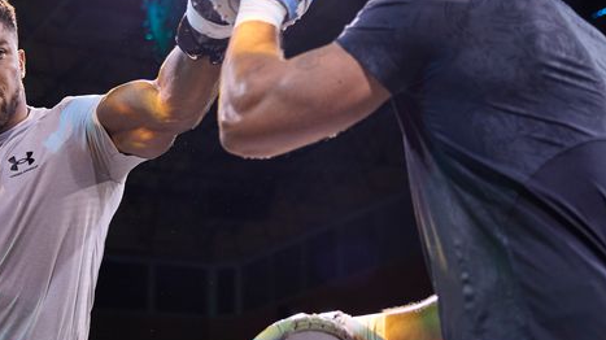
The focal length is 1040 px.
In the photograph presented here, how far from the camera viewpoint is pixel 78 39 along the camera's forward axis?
13785 mm

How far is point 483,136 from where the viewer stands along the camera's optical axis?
5.14 ft

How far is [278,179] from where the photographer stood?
16726 mm

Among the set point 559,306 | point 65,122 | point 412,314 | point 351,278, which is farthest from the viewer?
point 351,278

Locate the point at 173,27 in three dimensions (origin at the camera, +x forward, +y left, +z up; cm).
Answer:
(931, 117, 128)

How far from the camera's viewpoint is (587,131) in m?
1.57

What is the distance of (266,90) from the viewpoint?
1577 mm

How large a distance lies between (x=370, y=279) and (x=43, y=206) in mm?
14103

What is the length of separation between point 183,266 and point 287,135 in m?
18.6

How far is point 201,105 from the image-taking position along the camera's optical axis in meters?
2.46

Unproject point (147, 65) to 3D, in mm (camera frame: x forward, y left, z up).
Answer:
(14325, 2163, 1451)

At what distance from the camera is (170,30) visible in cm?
947

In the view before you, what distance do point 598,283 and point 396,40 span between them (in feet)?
1.51

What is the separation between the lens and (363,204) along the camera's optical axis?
18.6 m

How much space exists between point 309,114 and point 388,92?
5.1 inches

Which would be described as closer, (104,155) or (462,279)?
(462,279)

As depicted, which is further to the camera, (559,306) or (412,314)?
(412,314)

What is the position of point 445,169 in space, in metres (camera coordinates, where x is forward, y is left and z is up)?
(1.60, -0.22, 0.00)

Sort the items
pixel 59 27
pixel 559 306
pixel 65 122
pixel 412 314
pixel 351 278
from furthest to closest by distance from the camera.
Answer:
pixel 351 278 > pixel 59 27 > pixel 65 122 > pixel 412 314 > pixel 559 306

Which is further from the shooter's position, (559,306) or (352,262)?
(352,262)

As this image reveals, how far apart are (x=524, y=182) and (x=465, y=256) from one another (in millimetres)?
140

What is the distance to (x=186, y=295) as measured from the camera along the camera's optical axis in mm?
19661

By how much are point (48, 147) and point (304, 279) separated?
53.3 feet
